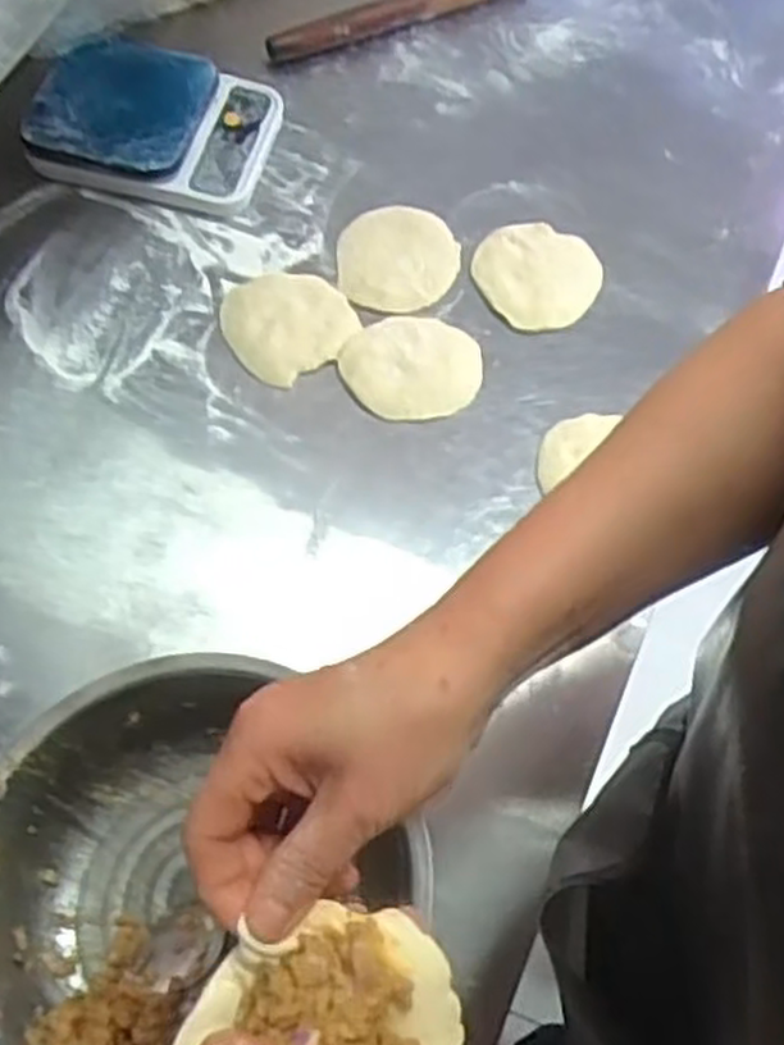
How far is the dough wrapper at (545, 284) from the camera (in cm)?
78.1
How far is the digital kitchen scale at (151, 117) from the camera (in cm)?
80.8
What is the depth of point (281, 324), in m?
0.74
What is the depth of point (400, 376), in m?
0.73
